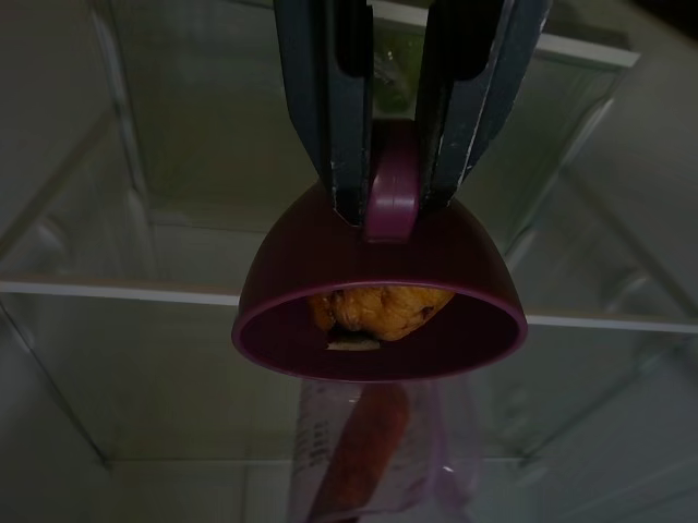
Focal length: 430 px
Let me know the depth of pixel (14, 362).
259 millimetres
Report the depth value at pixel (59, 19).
296 millimetres
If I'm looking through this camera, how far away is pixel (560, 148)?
451 millimetres
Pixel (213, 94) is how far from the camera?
413 millimetres
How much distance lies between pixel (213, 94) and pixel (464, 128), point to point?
400 millimetres
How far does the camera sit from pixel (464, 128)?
72 millimetres
